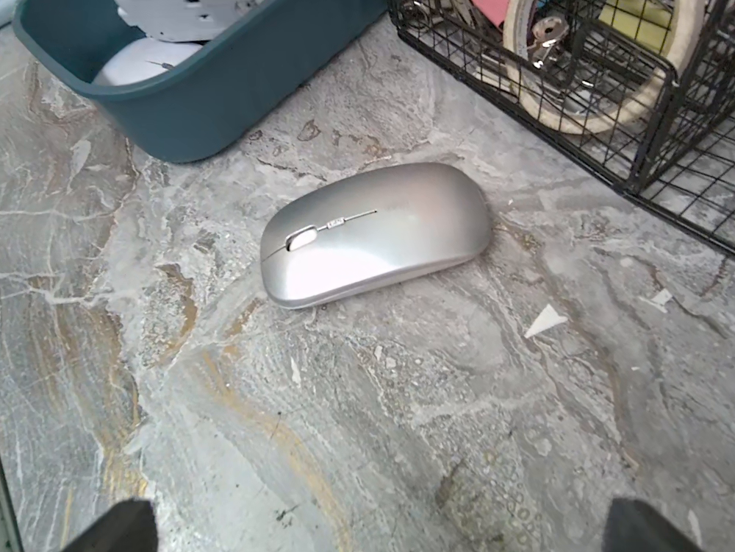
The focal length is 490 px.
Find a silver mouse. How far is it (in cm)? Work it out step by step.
Location: (400, 221)
Opposite edges: (262, 260), (483, 198)
Size in pixels = sqrt((483 - 262)**2 + (260 - 198)**2) = 230 px
Real size ~ 11.0 cm
Depth = focal length * real size / size in pixels = 490 * 11.0 / 230 = 23.4 cm
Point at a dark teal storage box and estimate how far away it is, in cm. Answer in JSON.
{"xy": [184, 113], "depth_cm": 26.4}
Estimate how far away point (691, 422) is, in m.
0.19
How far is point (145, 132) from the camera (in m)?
0.27
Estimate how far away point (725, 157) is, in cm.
24.2
